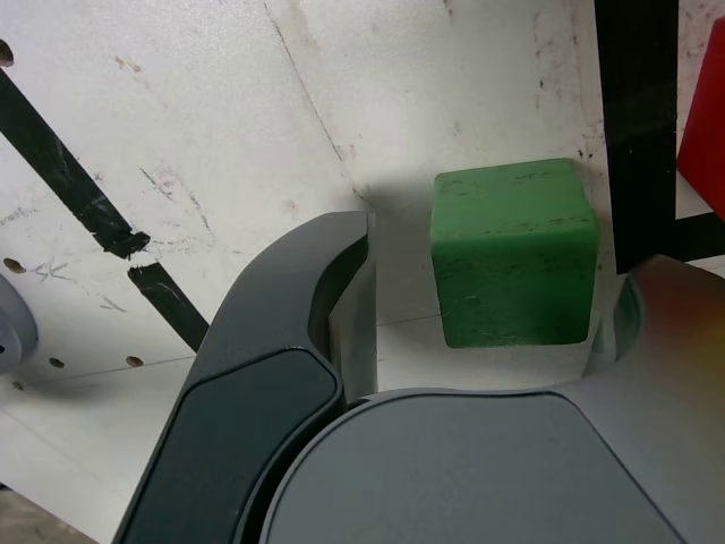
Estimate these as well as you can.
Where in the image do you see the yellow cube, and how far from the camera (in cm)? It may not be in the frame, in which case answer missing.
missing
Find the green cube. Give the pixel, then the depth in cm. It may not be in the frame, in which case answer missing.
(514, 252), 11 centimeters
